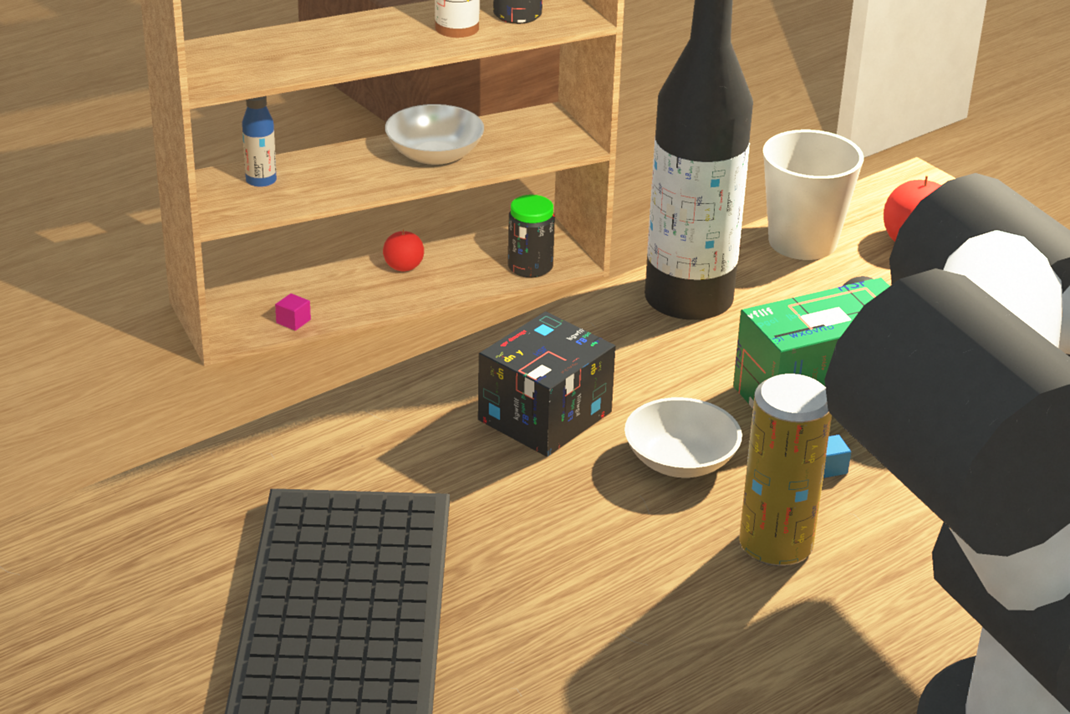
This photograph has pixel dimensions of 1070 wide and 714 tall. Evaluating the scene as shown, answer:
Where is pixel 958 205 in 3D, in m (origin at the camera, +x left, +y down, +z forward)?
(-0.283, -0.102, 1.319)

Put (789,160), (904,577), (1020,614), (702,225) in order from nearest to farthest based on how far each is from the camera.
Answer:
(1020,614), (904,577), (702,225), (789,160)

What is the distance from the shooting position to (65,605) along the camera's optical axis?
1.337m

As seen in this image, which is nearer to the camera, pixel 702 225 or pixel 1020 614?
pixel 1020 614

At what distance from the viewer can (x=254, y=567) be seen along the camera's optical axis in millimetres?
1356

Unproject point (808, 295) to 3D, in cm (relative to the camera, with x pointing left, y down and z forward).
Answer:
(-21.4, -4.8, 154.4)

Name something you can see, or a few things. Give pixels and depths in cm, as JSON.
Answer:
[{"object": "box", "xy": [546, 383], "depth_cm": 145.5}, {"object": "can", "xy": [785, 469], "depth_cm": 133.6}]

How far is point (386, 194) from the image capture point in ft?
9.535

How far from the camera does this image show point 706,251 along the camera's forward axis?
63.32 inches

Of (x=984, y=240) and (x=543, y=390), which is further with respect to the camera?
(x=543, y=390)

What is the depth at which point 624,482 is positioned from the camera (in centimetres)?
146.3

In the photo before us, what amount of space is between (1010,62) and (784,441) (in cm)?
269.1

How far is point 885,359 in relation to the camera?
1009 millimetres

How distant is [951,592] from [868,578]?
21.0cm

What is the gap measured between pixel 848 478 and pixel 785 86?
7.663 feet

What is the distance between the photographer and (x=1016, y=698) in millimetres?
1160

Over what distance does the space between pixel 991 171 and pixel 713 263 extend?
1977 mm

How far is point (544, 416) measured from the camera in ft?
4.811
